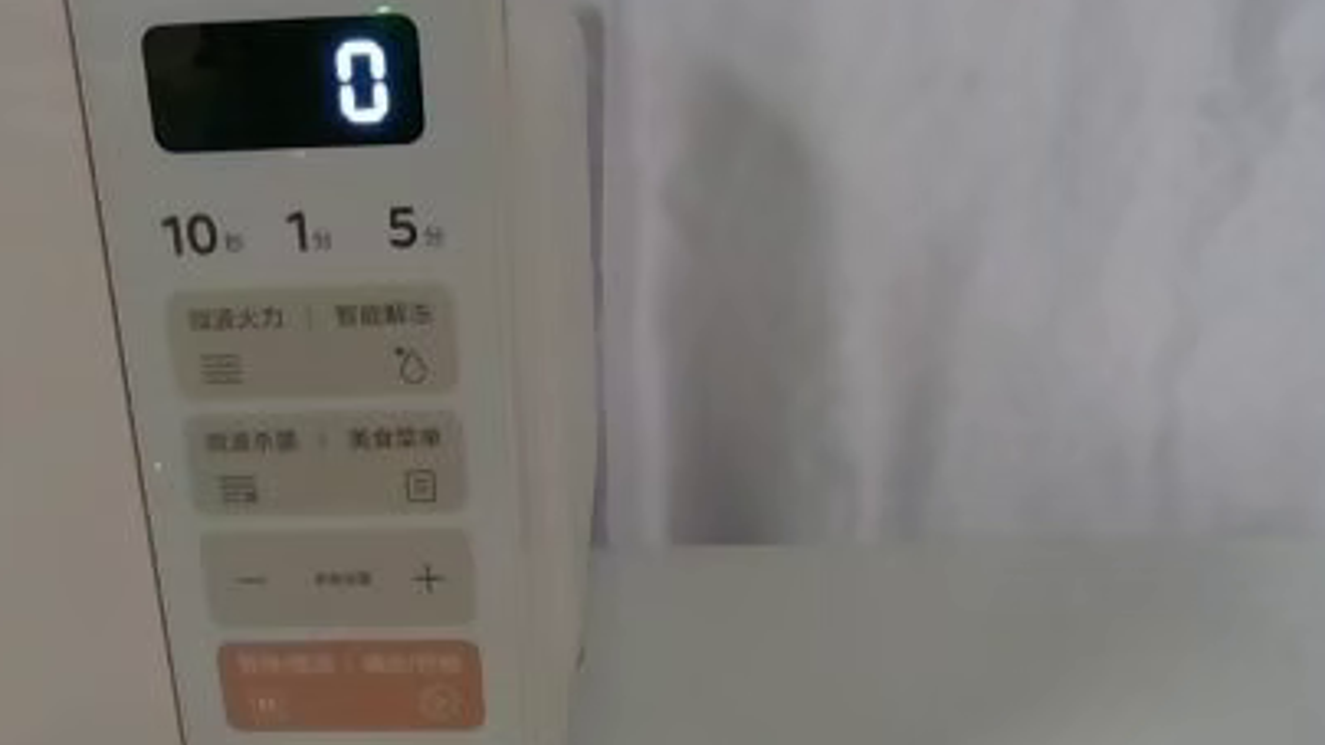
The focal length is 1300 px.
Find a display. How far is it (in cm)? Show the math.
Position in the image: (300, 80)
Edge pixels: (147, 91), (416, 77)
Size in the image = √((416 − 147)² + (91 − 77)²) = 269 px
Physical size ≈ 5.2 cm
Depth = focal length × physical size / size in the image = 1300 × 5.2 / 269 = 25.1 cm
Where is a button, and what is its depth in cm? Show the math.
Position in the image: (273, 575)
Edge pixels: (208, 582), (470, 577)
Size in the image = √((470 − 208)² + (582 − 577)²) = 262 px
Physical size ≈ 5.7 cm
Depth = focal length × physical size / size in the image = 1300 × 5.7 / 262 = 28.3 cm
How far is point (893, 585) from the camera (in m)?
0.512
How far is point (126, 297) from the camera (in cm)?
26.1
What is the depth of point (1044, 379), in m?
0.610
